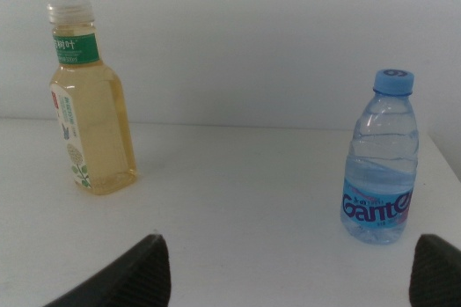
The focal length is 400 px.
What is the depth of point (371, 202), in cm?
36.2
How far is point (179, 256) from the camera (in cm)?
36.6
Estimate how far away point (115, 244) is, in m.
0.379
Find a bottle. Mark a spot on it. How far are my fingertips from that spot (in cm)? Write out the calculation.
Where the fingertips would meet: pixel (288, 267), depth ≈ 11.9 cm
Bottle: pixel (380, 168), depth ≈ 35.2 cm
Ahead = object depth - fingertip depth = 35.2 - 11.9 = 23.3 cm
Right of the fingertips ≈ 9.5 cm
Down from the fingertips ≈ -2.5 cm
Straight-line distance = √(ahead² + right² + down²) = √(23.3² + 9.5² + (-2.5)²) = 25.3 cm
